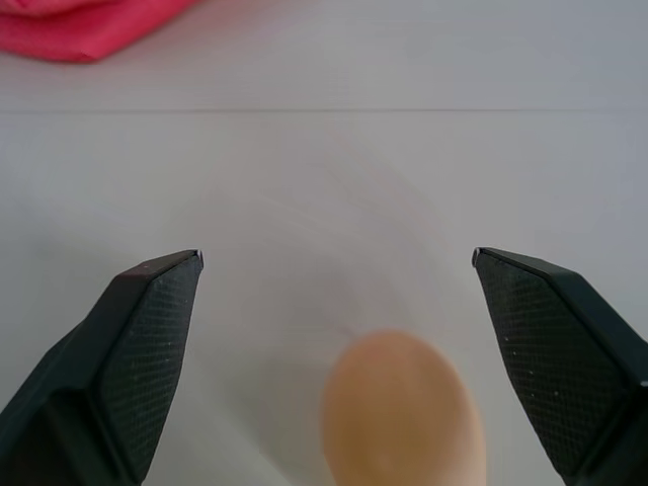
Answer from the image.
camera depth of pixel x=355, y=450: 9.0 cm
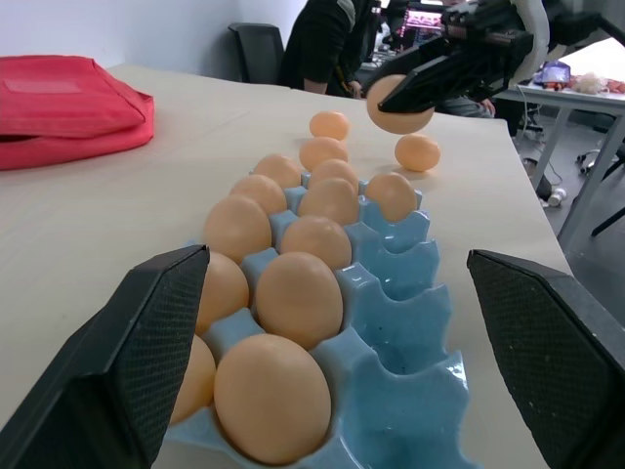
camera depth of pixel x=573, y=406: 6.3 cm
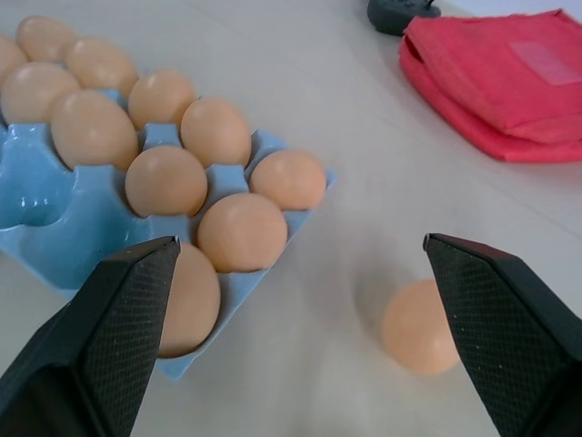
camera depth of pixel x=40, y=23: 20.5 cm
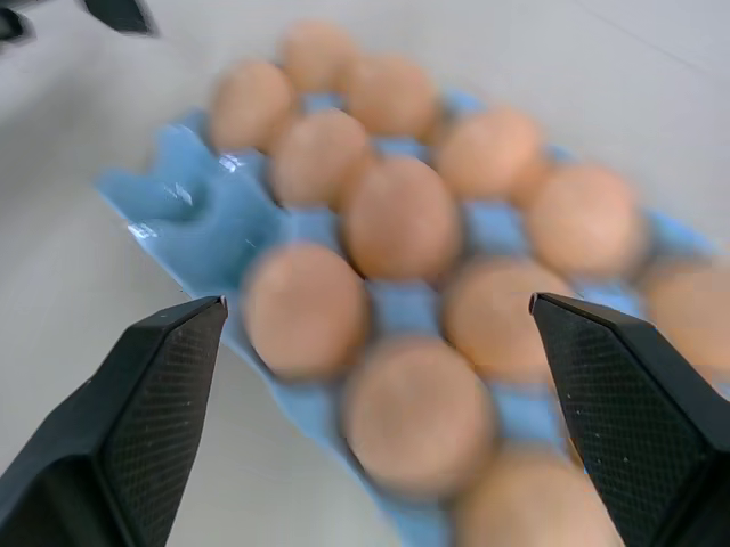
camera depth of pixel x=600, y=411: 7.5 cm
